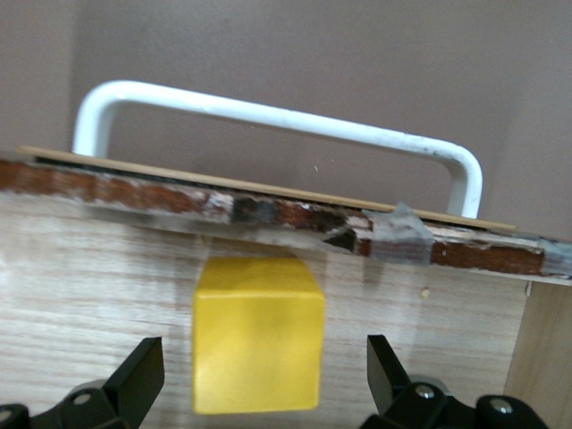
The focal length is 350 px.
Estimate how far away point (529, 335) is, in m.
0.184
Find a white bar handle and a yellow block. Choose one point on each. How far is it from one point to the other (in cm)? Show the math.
White bar handle: pixel (100, 105), depth ≈ 12.5 cm
Yellow block: pixel (259, 310), depth ≈ 11.9 cm
Difference across the image ≈ 9.4 cm
Depth difference = 12.5 − 11.9 = 0.6 cm
Total distance = √(difference across the image² + depth difference²) = √(9.4² + 0.6²) = 9.4 cm
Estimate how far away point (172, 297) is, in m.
0.167
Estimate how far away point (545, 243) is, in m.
0.112
